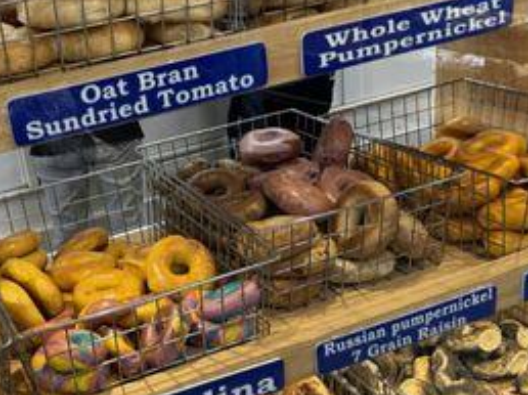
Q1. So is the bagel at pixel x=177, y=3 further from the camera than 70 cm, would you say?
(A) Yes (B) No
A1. (A) Yes

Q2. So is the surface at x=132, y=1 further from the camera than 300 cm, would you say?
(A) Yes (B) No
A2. (B) No

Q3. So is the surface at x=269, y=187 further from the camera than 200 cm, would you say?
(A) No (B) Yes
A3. (A) No

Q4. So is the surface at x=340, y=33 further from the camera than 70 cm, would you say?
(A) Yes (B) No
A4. (A) Yes

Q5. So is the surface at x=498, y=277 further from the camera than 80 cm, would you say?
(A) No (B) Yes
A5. (B) Yes

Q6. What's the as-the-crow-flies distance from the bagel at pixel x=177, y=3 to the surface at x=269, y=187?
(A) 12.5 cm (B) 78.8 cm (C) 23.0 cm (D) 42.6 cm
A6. (D) 42.6 cm

